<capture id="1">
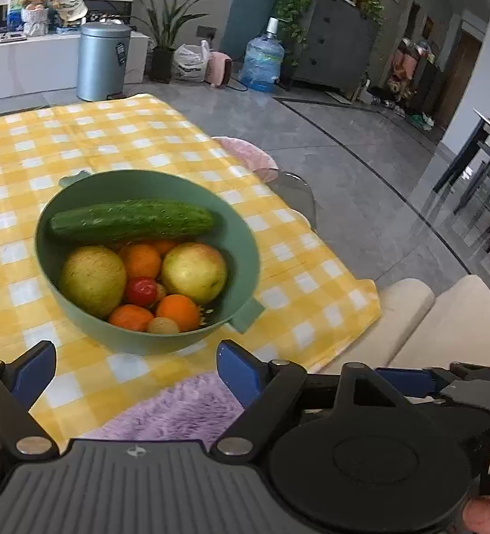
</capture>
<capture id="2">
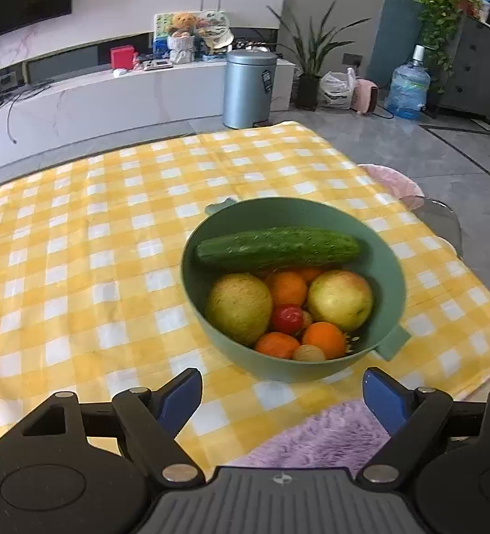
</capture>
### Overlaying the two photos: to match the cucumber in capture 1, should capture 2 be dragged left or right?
left

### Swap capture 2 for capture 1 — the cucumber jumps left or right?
left

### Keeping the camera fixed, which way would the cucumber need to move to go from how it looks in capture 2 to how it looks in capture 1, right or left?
left

